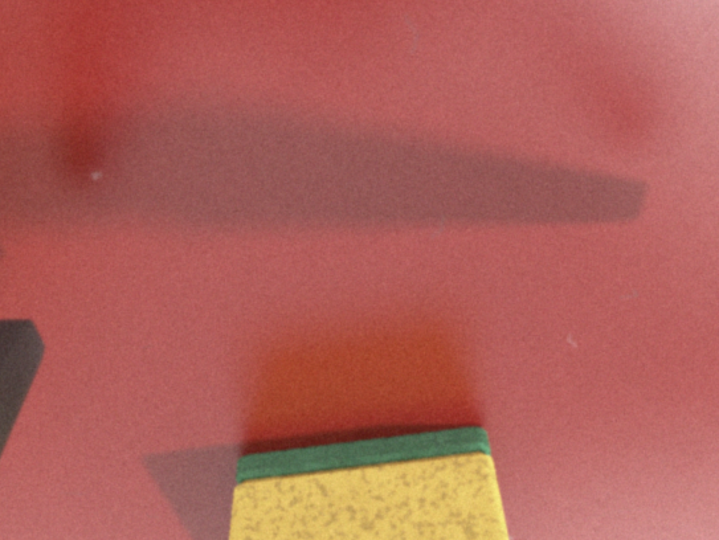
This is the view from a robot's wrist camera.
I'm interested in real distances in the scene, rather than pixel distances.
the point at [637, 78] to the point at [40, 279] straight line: 4.0 inches
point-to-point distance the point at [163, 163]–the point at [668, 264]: 3.5 inches
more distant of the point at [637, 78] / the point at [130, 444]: The point at [130, 444]
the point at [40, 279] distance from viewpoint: 4.8 inches
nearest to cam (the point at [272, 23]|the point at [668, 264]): The point at [272, 23]
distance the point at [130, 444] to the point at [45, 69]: 3.5 inches
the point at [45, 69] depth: 3.8 inches
